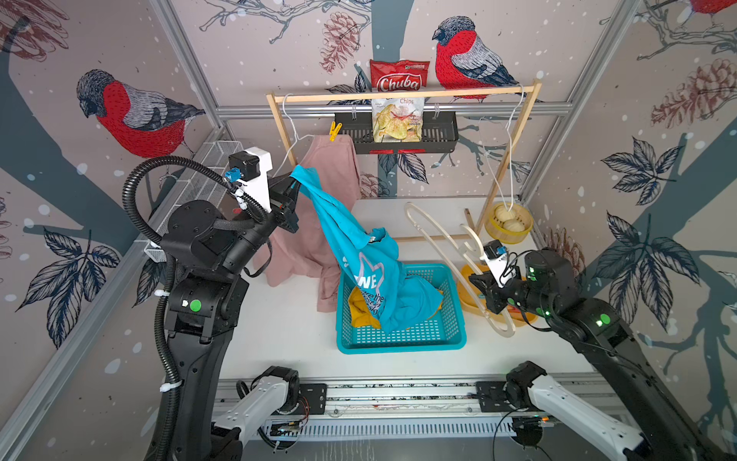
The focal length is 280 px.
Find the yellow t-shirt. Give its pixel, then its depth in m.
(362, 315), 0.857 m
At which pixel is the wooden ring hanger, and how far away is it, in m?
(471, 247), 0.609 m
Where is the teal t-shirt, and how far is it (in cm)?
(373, 266), 69.8 cm
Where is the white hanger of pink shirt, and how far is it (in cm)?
(284, 97), 61.0 cm
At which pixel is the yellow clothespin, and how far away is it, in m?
(334, 129), 0.782 m
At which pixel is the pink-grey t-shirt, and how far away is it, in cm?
(311, 254), 91.1 cm
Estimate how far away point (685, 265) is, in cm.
62.7
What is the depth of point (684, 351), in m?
0.64
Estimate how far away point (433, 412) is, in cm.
73.9
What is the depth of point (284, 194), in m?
0.45
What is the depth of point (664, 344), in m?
0.68
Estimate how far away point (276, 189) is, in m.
0.44
